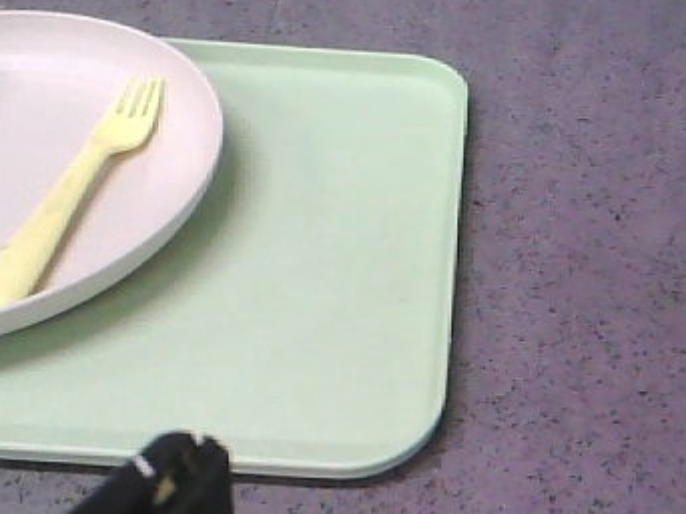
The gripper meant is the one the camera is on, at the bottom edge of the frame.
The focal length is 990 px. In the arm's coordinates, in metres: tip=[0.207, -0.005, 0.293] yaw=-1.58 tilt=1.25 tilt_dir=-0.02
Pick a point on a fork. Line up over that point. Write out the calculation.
Fork: at (127, 125)
Where the gripper would land: below the image
Error right in the image ≈ -0.158 m
Error up in the image ≈ 0.327 m
Image right, in the arm's axes = (cos(yaw), sin(yaw)) = (cos(-1.58), sin(-1.58)) = (-0.009, -1.000)
Image up, in the arm's axes = (-sin(yaw), cos(yaw)) = (1.000, -0.009)
Move = error right × image right + error up × image up = -0.158 × (-0.009, -1.000) + 0.327 × (1.000, -0.009) = (0.328, 0.155) m
New position = tip + move = (0.207, -0.005) + (0.328, 0.155) = (0.535, 0.150) m
Length of the move = √(0.328² + 0.155²) = 0.363 m
Lined up to begin with (within 0.02 m)? 0.363 ≥ 0.02, so no
